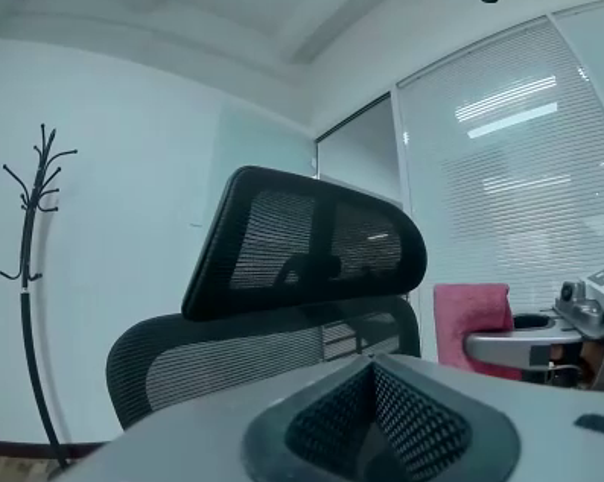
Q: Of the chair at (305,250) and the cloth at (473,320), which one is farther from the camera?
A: the chair
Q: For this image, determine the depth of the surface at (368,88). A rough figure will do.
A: 151 centimetres
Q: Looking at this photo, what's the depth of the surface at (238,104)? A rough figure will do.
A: 172 centimetres
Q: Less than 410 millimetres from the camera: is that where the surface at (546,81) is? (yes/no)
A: no
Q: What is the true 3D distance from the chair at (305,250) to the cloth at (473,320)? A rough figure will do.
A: 21 centimetres
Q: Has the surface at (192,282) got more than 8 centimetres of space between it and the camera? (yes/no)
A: yes
